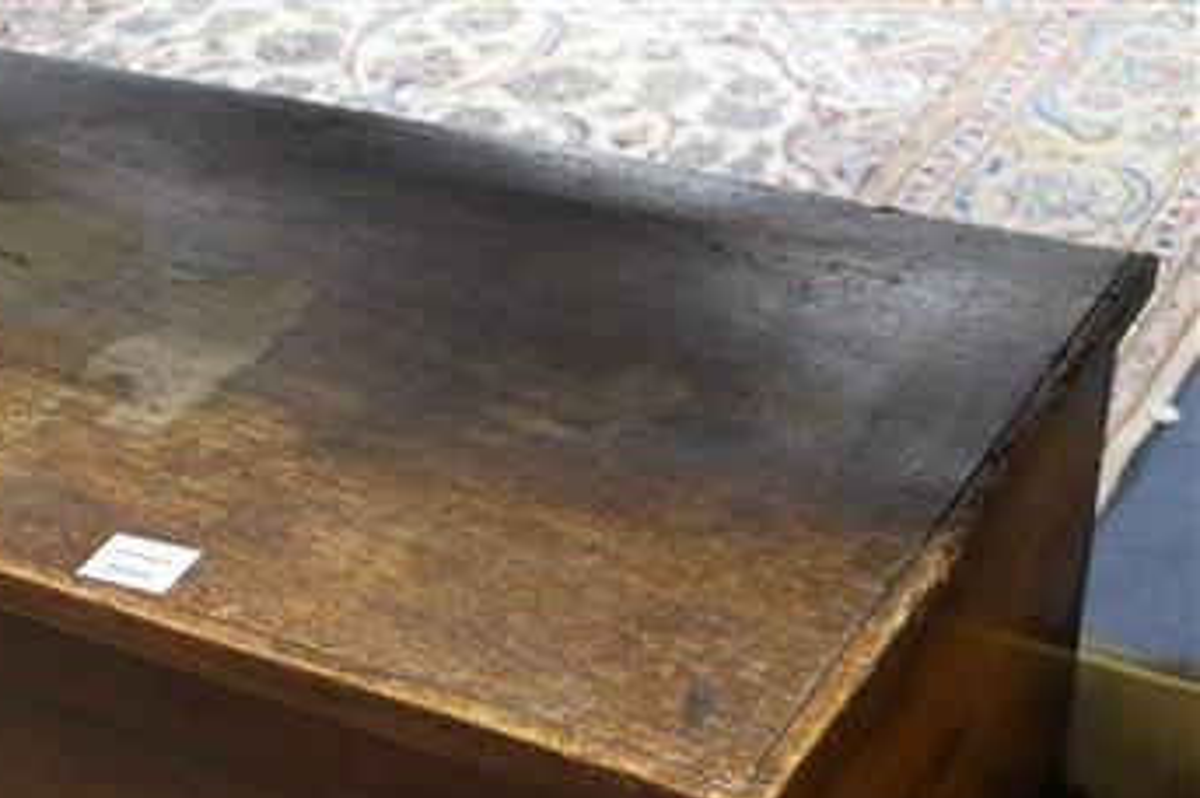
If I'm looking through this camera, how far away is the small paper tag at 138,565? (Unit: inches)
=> around 72.4 inches
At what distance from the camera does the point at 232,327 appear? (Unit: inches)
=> around 78.7 inches
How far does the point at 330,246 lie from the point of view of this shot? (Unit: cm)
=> around 205.7 centimetres
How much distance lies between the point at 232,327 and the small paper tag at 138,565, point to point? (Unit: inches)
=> around 8.3 inches
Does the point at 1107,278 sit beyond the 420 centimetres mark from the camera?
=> no
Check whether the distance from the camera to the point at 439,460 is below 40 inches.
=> no
